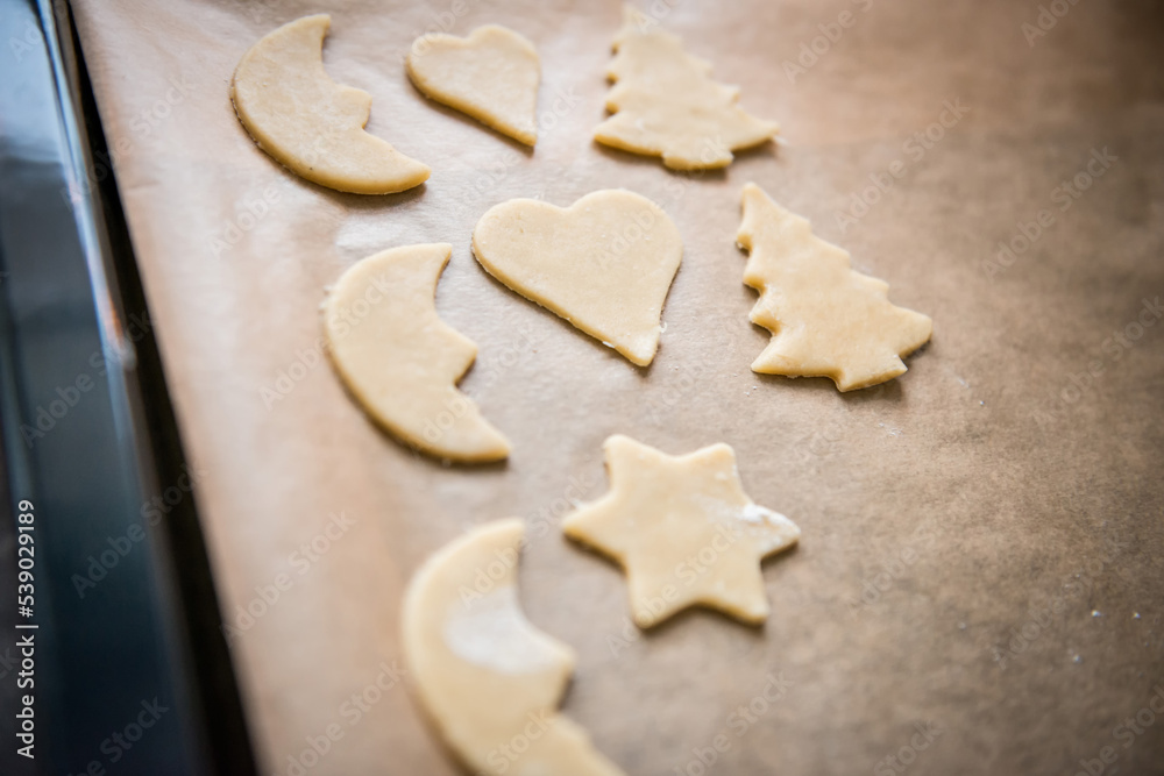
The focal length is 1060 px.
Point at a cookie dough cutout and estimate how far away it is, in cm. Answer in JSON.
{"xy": [681, 531], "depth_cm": 25.6}
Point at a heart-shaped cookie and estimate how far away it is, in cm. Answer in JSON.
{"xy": [587, 262], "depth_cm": 29.7}
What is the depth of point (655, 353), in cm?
28.9
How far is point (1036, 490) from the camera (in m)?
0.29
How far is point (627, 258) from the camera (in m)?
0.30
